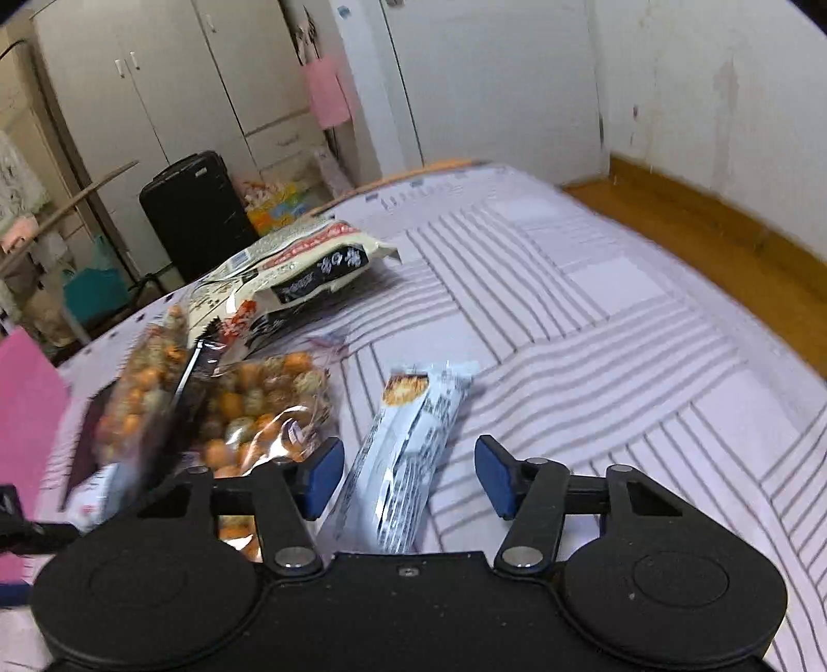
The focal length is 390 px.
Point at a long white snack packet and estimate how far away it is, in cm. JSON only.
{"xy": [383, 495], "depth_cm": 13.2}
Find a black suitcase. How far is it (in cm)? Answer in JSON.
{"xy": [194, 208], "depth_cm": 121.8}
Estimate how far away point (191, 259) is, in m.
1.325
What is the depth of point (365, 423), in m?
0.183
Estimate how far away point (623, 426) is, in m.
0.146
